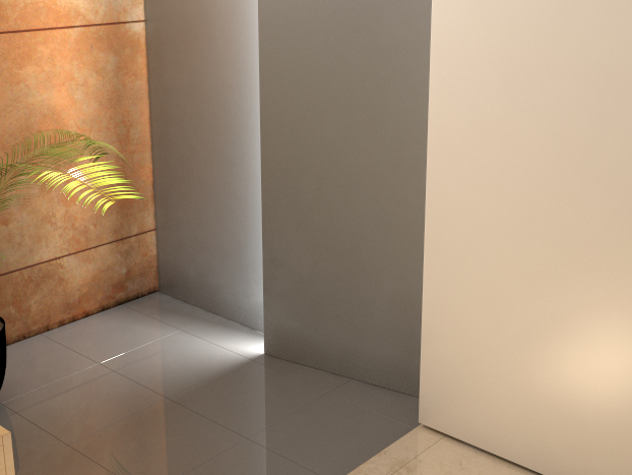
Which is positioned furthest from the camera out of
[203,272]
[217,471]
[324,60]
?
[203,272]

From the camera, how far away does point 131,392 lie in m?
3.24

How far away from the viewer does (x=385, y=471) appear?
2.72 metres

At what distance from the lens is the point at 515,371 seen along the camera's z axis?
2645 millimetres

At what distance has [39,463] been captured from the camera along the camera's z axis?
2.82m

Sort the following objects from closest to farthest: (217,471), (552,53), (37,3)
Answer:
(552,53)
(217,471)
(37,3)

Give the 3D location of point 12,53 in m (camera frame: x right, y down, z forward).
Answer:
(-1.13, -0.68, 3.33)

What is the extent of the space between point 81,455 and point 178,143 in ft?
4.64

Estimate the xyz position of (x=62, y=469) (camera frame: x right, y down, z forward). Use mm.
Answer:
(-767, 699, 2793)

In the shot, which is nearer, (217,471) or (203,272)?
(217,471)

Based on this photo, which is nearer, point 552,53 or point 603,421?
point 552,53

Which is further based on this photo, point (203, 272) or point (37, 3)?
point (203, 272)

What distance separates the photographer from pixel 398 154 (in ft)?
9.72

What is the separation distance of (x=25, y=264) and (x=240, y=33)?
1243mm

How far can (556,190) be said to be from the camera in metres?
2.41

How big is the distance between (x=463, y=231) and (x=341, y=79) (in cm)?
71

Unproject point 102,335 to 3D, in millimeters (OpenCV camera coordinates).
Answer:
(-864, 392, 3692)

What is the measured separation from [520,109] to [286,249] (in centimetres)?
119

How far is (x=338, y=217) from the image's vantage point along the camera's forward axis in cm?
316

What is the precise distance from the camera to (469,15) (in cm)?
245

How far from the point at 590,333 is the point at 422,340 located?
1.91 feet

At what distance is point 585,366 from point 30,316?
2216 millimetres

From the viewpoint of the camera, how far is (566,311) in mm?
2480
